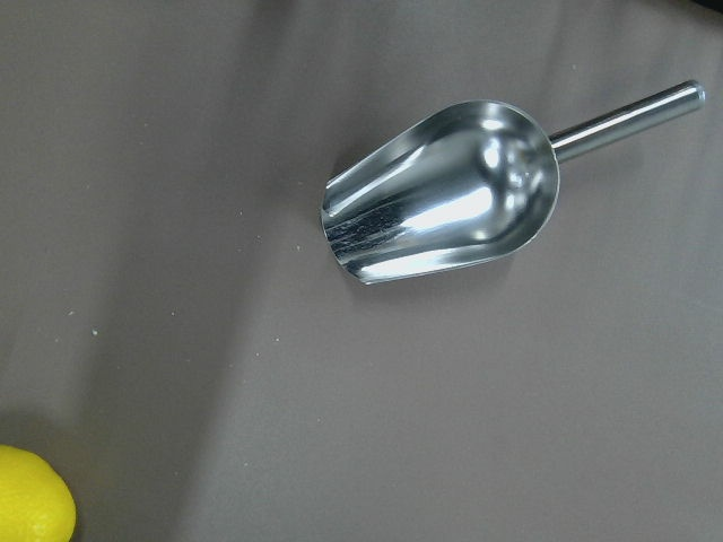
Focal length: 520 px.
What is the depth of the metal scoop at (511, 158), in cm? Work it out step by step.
Real size ≈ 8.3 cm
Edge pixels: (492, 102), (538, 232)
Apparent size = √((538 − 492)² + (232 − 102)²) = 138 px
Distance = focal length × real size / apparent size = 520 × 8.3 / 138 = 31.3 cm
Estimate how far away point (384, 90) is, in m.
0.347
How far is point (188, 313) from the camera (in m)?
0.343
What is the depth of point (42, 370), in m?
0.338
